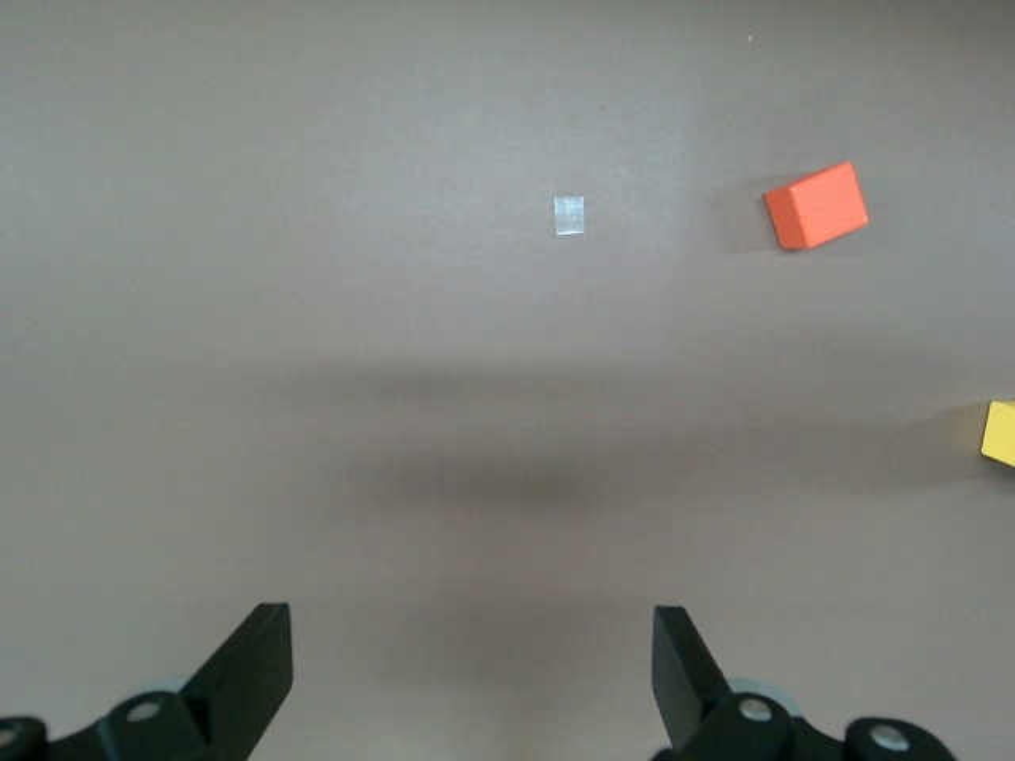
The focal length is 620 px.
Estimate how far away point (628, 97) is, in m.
0.487
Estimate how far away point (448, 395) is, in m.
0.536
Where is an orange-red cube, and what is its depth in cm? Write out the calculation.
Pixel: (819, 206)
Opposite edges: (806, 176), (829, 238)
Size in the image = sqrt((829 - 806)**2 + (238 - 176)**2) = 66 px
Real size ~ 5.1 cm
Depth = focal length * real size / size in the image = 620 * 5.1 / 66 = 47.9 cm
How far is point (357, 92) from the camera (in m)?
0.484
